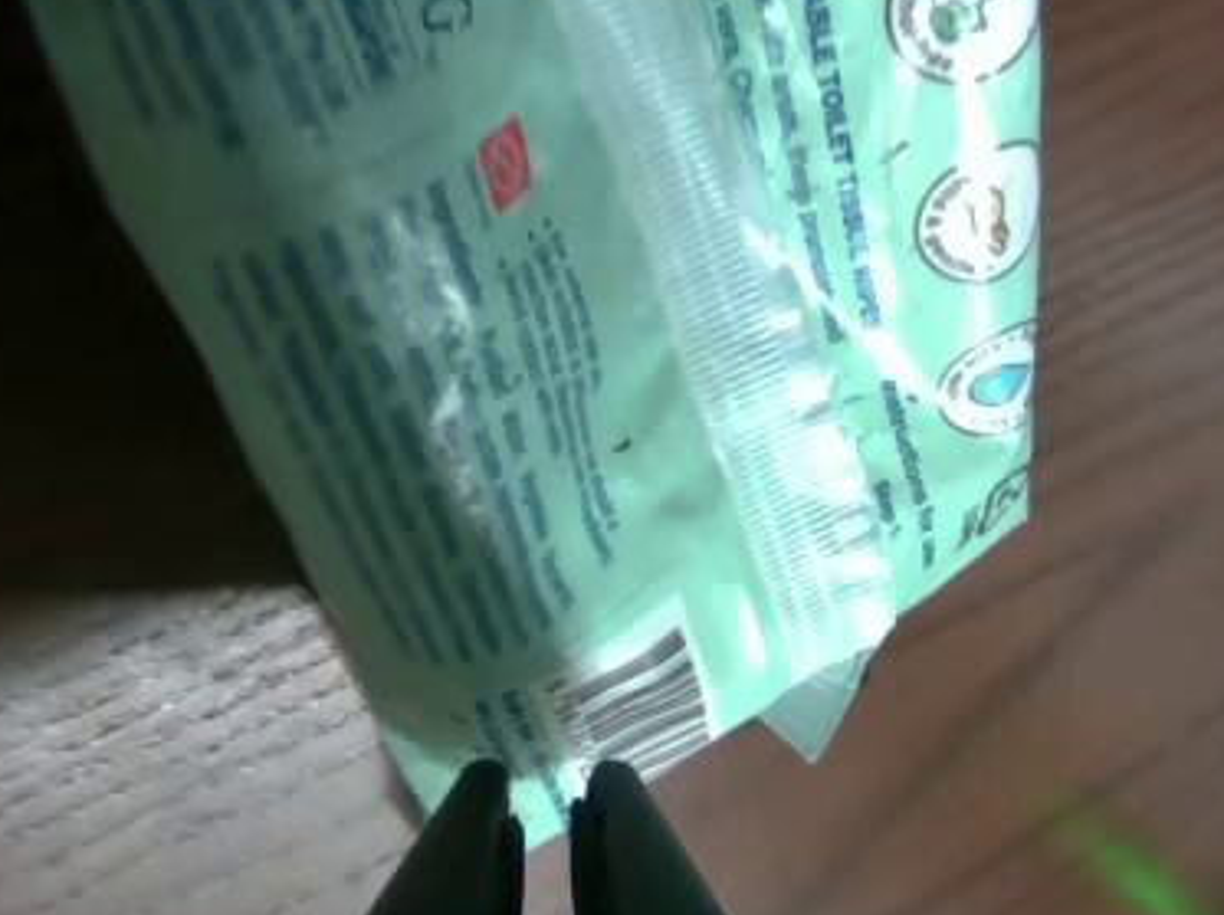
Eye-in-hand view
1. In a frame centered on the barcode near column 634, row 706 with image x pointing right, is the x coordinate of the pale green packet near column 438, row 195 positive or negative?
negative
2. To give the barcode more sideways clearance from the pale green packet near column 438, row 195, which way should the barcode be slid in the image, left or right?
right
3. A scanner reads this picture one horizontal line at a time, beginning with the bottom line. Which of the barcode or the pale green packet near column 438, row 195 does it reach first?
the barcode
